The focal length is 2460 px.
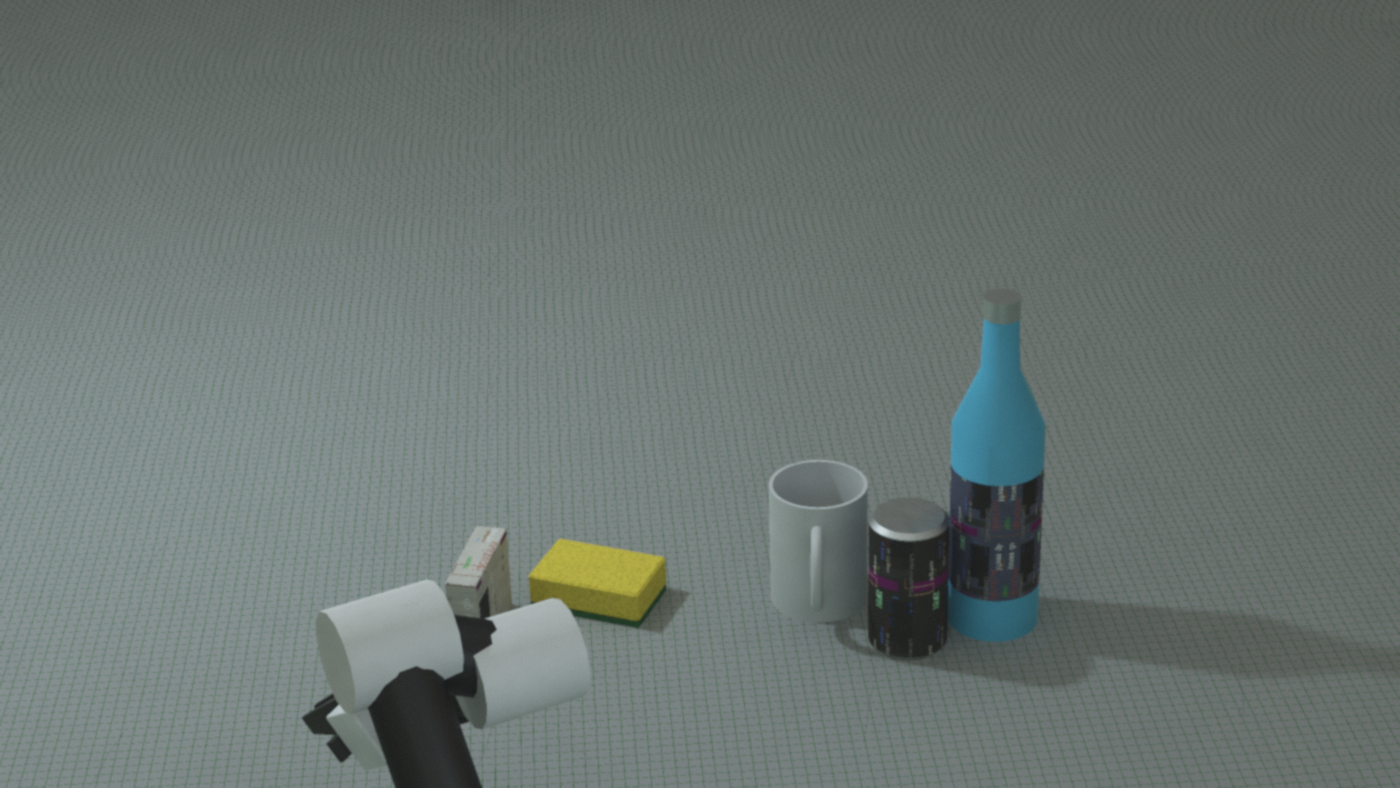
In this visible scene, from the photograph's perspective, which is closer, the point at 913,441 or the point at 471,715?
the point at 471,715

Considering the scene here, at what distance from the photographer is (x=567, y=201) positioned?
2.906 m

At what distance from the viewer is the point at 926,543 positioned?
6.494 feet

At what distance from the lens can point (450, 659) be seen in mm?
1580

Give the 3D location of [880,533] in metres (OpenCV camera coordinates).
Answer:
(0.146, 0.113, 1.986)

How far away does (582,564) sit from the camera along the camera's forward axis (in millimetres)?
2118

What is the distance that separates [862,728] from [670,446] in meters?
0.496

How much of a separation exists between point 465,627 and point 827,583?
0.537 meters

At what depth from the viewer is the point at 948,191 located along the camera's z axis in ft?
9.514

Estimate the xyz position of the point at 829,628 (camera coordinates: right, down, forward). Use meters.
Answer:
(0.109, 0.198, 2.080)

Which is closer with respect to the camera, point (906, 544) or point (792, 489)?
point (906, 544)

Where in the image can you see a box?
(481, 576)

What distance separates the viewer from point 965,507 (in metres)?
2.008

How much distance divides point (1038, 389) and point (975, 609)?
0.459 m

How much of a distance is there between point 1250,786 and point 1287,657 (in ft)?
0.603

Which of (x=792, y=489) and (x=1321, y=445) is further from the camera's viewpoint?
(x=1321, y=445)

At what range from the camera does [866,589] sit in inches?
83.07

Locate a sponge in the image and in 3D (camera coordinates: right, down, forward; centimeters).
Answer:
[600,581], at (-8.5, 15.9, 209.3)

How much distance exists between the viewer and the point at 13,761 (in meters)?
1.945
